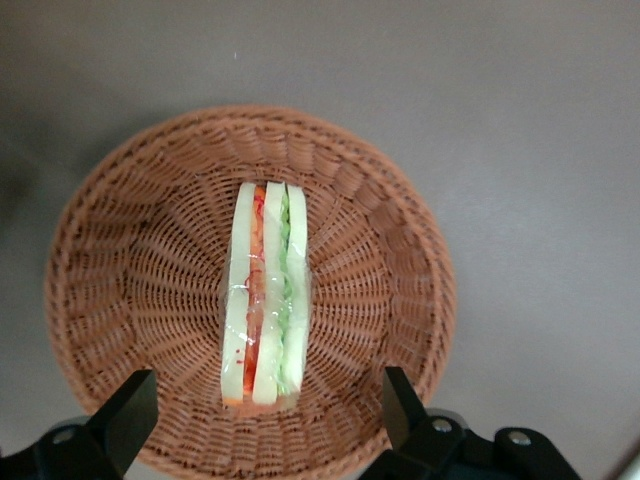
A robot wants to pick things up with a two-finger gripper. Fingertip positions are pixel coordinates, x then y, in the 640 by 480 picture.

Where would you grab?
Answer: [[202, 311], [338, 312]]

